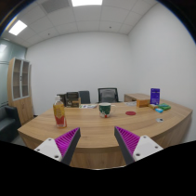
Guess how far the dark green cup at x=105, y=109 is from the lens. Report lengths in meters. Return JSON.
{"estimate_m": 0.55}

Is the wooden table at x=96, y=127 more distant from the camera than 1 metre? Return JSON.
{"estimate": false}

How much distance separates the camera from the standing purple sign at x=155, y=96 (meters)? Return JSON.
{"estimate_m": 0.73}

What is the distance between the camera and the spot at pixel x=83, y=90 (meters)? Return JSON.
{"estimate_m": 1.98}

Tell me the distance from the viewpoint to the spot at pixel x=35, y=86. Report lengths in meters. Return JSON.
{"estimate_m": 1.83}

